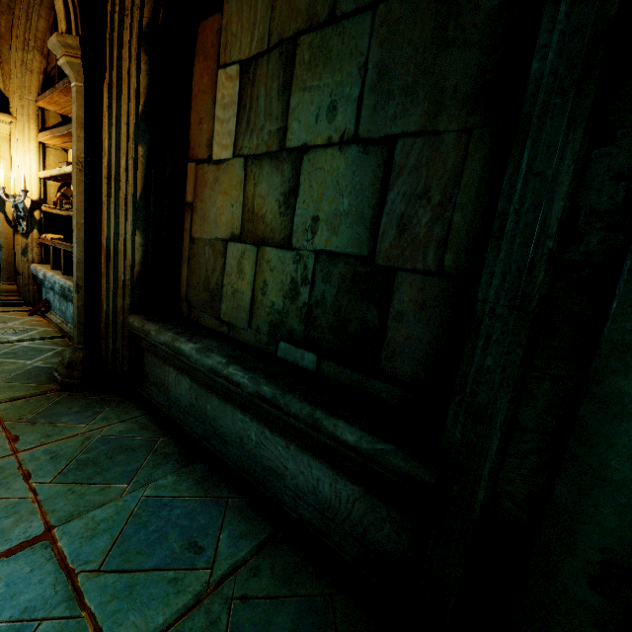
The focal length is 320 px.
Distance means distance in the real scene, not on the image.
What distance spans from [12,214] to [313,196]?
20.7 feet

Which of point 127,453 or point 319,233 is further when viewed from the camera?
point 127,453

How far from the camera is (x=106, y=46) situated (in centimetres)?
288

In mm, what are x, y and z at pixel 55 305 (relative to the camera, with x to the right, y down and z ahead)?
(-4461, -178, 5418)

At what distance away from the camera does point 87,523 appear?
182 cm

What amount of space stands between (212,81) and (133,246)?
1.74m

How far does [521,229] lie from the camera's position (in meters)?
1.12

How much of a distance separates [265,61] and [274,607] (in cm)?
360

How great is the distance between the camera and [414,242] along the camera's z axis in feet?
6.17

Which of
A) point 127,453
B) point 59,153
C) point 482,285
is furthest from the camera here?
point 59,153

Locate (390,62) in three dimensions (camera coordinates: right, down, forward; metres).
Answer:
(0.45, -1.52, 1.90)

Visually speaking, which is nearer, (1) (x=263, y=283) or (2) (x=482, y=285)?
(2) (x=482, y=285)

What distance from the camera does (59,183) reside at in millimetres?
5730

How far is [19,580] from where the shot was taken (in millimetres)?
1549

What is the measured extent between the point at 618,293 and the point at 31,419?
3875 mm

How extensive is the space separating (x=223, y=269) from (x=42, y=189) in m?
4.99

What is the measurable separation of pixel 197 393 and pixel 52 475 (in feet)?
3.54

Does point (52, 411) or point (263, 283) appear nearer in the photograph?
point (263, 283)

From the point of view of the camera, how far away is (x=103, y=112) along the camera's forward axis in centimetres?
302

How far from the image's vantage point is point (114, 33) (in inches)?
110

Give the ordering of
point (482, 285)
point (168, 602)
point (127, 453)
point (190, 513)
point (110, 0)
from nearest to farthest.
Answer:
point (482, 285), point (168, 602), point (190, 513), point (127, 453), point (110, 0)

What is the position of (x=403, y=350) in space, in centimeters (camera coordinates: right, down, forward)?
(54, 21, 197)

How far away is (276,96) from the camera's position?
2475 millimetres
